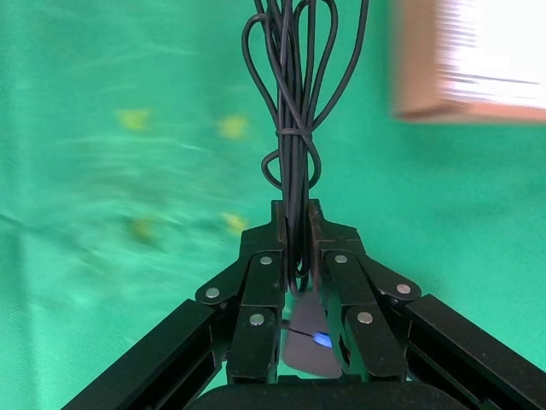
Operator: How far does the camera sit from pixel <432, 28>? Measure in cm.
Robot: 26.2
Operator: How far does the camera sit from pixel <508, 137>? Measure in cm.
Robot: 29.0
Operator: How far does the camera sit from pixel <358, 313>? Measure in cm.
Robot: 9.1
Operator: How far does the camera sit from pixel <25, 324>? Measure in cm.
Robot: 20.7
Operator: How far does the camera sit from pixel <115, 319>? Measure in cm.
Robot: 21.9
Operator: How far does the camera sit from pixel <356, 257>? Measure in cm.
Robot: 11.7
